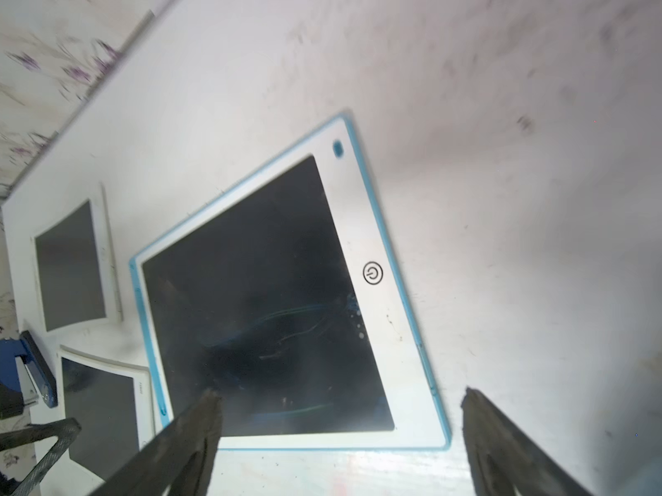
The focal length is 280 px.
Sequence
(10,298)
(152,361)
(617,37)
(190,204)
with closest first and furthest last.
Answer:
1. (617,37)
2. (190,204)
3. (152,361)
4. (10,298)

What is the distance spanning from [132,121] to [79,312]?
265mm

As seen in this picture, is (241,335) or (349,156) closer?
(349,156)

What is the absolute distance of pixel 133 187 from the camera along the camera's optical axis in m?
0.308

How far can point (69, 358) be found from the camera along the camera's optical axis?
417 millimetres

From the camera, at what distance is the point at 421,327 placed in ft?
0.518

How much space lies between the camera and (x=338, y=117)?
0.581 feet

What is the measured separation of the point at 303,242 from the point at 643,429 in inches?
7.24

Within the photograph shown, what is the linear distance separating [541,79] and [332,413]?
0.212 metres

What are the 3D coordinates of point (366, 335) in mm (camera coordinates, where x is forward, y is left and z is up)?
(174, -22, -51)

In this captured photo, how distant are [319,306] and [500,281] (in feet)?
0.354

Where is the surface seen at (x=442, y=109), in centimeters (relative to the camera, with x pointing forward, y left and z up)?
(14.7, -6.0, 6.9)

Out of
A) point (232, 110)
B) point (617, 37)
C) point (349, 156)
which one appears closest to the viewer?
point (617, 37)

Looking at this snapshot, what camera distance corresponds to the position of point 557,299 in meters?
0.126

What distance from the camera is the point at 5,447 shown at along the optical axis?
244 millimetres

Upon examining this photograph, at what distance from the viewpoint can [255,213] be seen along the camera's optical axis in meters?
0.214

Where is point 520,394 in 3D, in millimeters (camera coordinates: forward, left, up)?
(135, -93, -67)

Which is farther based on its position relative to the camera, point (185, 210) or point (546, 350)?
point (185, 210)

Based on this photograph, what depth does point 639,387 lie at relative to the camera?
0.373ft

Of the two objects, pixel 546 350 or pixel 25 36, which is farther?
pixel 25 36

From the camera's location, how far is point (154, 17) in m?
0.278

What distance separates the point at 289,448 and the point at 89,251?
0.350 m

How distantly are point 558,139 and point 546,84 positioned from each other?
0.95 inches
